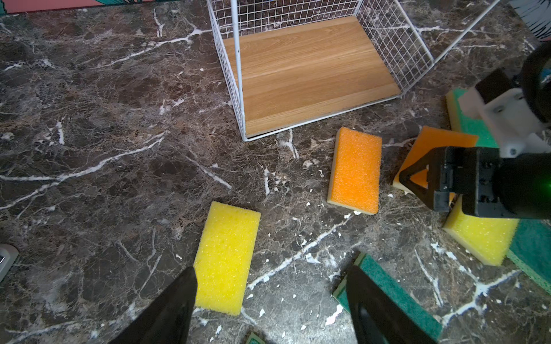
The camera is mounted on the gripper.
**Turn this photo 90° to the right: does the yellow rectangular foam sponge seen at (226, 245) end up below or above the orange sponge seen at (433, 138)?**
Above

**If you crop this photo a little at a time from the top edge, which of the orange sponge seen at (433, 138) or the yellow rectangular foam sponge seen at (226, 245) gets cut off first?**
The orange sponge

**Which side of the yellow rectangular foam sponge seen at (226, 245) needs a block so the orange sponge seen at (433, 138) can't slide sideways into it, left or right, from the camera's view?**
Right

